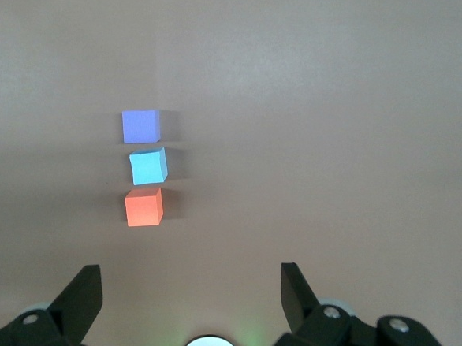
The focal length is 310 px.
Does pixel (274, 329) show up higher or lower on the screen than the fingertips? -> Pixel (274, 329) is lower in the picture.
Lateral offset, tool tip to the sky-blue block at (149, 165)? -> The arm's lateral step to align the jaws with the sky-blue block at (149, 165) is 103 mm left.
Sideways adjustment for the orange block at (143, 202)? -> Compared with the fingertips, the orange block at (143, 202) sits off to the side by 117 mm left.
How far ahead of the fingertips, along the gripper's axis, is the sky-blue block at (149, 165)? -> Along the gripper's pointing direction, the sky-blue block at (149, 165) lies ahead of the fingertips by 415 mm.
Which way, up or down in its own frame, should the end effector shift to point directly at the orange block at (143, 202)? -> To aim directly at the orange block at (143, 202), the end effector must shift, in its own frame, down.
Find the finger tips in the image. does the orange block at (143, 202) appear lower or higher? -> In the image, the orange block at (143, 202) appears higher than the finger tips.
